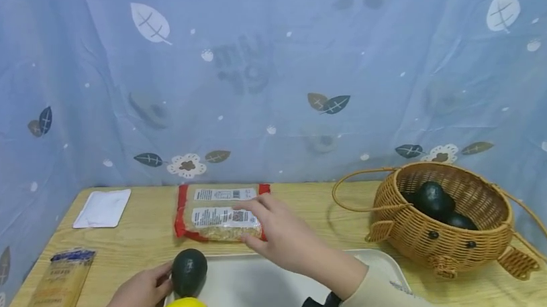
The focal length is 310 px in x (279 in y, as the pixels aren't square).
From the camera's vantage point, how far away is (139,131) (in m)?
0.665

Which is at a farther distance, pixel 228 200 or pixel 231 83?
pixel 228 200

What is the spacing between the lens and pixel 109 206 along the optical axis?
70.5 centimetres

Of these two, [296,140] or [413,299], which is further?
[296,140]

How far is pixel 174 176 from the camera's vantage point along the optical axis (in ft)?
2.540

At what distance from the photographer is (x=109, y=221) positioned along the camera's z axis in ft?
2.212

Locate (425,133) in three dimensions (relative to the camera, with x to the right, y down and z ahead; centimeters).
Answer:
(34.7, -5.2, 74.2)

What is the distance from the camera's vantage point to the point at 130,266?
0.604 m

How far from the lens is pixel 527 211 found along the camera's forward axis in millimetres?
665

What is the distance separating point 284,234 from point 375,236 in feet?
0.852

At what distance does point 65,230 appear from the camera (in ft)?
2.162

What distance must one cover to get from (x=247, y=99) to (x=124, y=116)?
260mm

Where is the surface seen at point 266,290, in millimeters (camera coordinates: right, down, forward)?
(-13, 264, 563)

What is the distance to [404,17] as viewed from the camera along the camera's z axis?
55.6cm

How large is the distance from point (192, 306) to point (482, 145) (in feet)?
2.448

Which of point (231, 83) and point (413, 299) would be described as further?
point (231, 83)

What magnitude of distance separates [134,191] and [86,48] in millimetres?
410

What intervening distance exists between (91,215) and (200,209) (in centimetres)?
25.2

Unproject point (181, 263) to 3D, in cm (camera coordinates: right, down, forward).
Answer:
(-16.4, 21.5, 55.6)

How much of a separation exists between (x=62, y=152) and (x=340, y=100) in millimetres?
615

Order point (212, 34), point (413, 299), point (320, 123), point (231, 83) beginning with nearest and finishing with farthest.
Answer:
1. point (413, 299)
2. point (212, 34)
3. point (231, 83)
4. point (320, 123)

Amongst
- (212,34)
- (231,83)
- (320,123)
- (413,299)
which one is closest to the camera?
(413,299)

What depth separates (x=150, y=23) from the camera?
0.509m
